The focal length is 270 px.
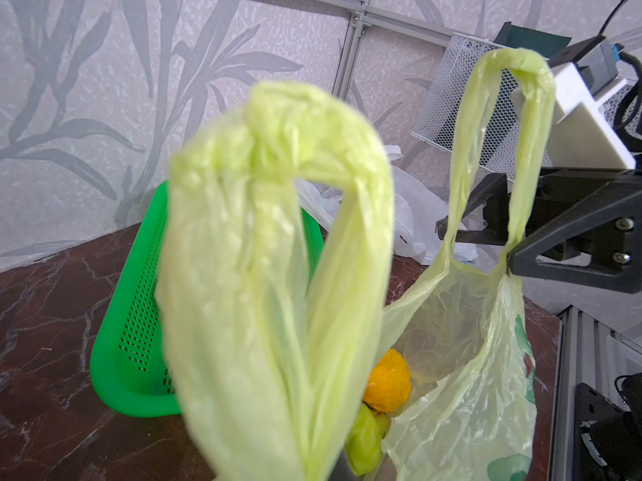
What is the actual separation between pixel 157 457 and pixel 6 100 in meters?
0.442

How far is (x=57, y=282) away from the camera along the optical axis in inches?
14.92

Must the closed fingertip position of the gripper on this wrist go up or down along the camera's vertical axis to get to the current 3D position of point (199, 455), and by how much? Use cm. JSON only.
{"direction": "down", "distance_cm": 17.1}

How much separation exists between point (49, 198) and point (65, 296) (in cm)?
15.0

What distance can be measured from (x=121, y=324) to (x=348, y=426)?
30.2 centimetres

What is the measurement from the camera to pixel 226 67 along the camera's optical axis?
0.512 meters

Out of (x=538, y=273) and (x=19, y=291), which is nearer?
(x=538, y=273)

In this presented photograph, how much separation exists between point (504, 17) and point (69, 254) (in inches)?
35.06

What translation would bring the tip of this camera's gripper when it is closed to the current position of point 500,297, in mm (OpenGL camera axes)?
(128, 13, -98)

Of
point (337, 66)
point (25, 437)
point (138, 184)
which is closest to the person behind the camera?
point (25, 437)

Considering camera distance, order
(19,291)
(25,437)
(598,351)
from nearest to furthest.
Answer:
(25,437) < (19,291) < (598,351)

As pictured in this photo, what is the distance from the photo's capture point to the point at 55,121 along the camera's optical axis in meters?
0.358

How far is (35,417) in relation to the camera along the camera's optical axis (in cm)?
27.2

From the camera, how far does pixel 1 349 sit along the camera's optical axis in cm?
30.5

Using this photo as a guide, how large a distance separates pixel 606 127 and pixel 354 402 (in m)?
0.232

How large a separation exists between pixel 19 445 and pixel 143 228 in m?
0.244

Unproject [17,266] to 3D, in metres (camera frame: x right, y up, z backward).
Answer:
(-0.462, -0.037, -0.380)

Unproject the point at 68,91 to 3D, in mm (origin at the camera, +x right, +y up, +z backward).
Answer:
(-354, 196, -353)

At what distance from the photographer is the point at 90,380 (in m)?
0.308

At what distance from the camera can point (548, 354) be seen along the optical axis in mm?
529

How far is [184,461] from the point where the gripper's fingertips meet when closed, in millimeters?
291

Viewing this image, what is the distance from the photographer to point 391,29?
0.648 m

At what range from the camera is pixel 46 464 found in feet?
0.825

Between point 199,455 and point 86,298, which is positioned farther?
point 86,298

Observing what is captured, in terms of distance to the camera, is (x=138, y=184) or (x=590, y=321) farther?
(x=590, y=321)

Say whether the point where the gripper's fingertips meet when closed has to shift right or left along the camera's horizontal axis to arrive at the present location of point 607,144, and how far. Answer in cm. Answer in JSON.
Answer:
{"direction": "right", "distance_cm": 19.2}

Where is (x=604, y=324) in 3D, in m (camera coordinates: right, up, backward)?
(0.616, -0.171, -0.630)
